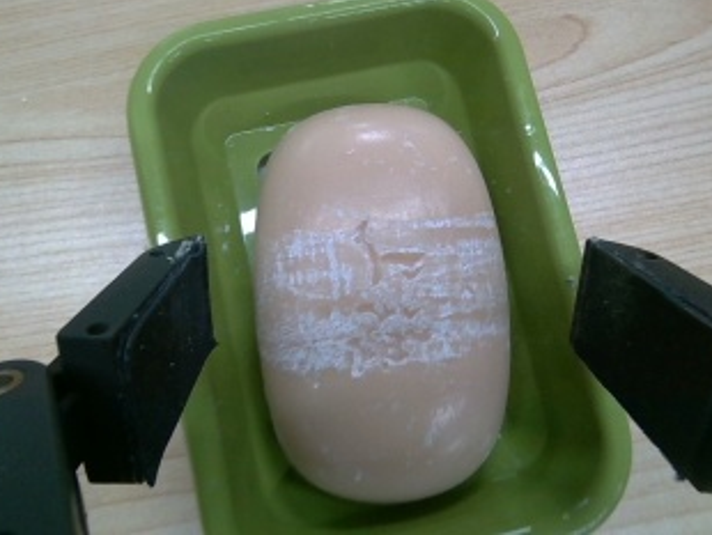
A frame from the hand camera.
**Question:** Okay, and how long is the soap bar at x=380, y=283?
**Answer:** around 3.4 inches

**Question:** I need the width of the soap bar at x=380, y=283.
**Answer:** around 2.1 inches

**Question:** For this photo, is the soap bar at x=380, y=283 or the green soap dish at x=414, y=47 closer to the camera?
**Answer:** the soap bar

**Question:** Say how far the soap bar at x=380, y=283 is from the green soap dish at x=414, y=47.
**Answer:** around 2.4 inches

